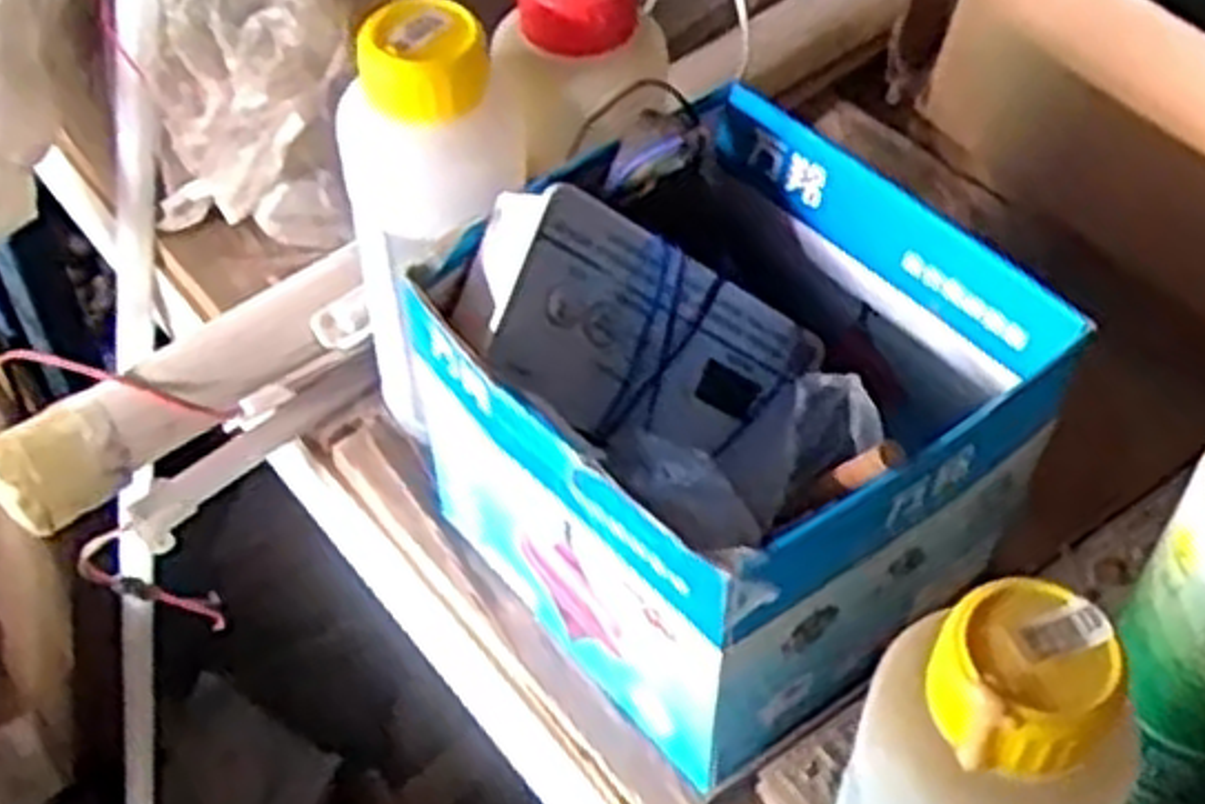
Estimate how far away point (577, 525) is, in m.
0.447
